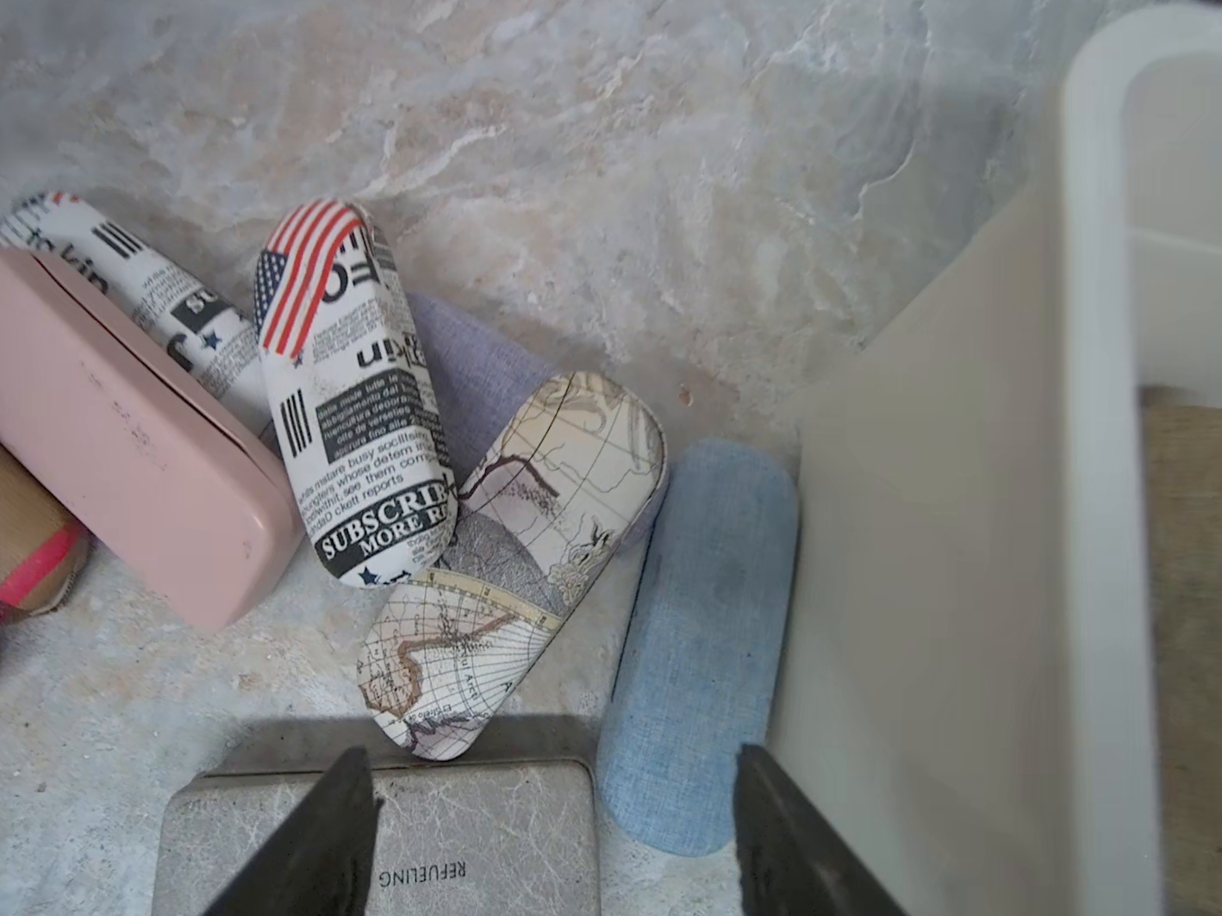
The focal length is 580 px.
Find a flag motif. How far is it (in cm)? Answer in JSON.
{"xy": [298, 257], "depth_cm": 24.9}
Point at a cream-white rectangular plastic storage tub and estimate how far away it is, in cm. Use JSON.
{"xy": [1188, 261], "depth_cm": 19.1}
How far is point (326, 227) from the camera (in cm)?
24.8
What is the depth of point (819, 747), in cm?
20.6
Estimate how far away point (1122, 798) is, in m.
0.095
